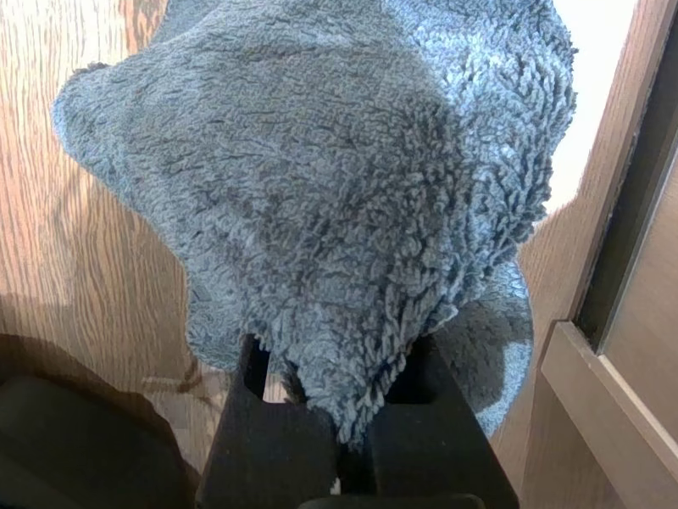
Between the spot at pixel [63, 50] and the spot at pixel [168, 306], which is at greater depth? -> the spot at pixel [168, 306]
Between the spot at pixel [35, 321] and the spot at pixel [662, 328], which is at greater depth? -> the spot at pixel [35, 321]
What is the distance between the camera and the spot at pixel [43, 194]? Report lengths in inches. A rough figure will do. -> 18 inches
